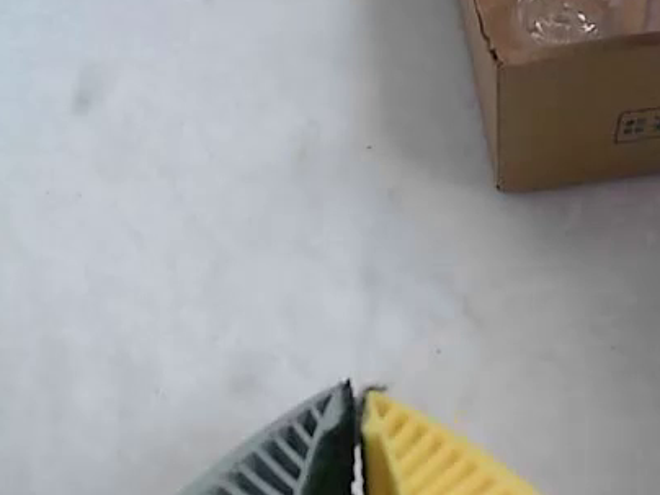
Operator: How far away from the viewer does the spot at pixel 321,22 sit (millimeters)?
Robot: ~272 mm
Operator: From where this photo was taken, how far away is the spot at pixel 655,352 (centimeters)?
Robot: ~18.1 cm
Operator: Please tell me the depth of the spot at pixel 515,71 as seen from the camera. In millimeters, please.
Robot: ~180 mm
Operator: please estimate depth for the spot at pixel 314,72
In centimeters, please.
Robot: ~25.8 cm
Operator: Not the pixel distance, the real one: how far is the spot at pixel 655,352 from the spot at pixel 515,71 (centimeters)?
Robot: ~7.9 cm
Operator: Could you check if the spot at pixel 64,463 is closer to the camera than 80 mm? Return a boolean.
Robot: false
